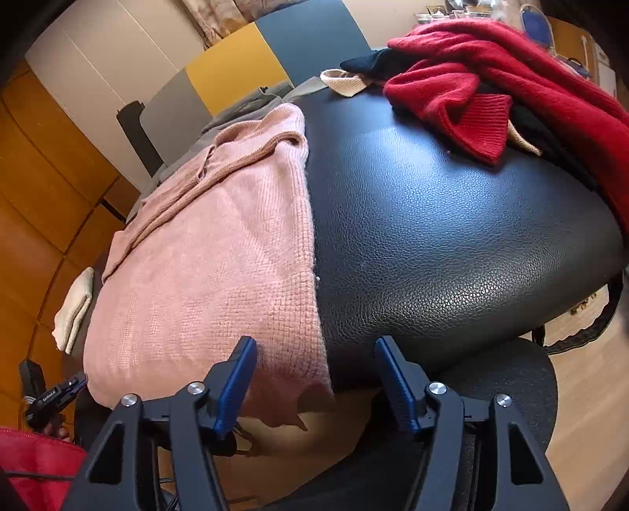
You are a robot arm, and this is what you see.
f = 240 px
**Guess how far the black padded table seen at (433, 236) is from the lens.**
The black padded table seen at (433, 236) sits about 136 mm away.

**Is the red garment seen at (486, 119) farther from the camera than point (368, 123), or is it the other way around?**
My answer is point (368, 123).

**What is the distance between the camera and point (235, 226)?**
Depth: 209 mm.

